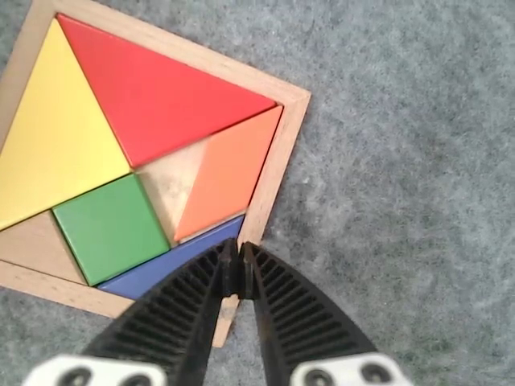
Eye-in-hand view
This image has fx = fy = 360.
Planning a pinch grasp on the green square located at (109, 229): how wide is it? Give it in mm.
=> Approx. 35 mm
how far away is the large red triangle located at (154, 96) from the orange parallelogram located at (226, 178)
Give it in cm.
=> Approx. 4.5 cm
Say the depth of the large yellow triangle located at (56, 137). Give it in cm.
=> Approx. 14.7 cm
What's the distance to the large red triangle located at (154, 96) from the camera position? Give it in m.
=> Approx. 0.153 m
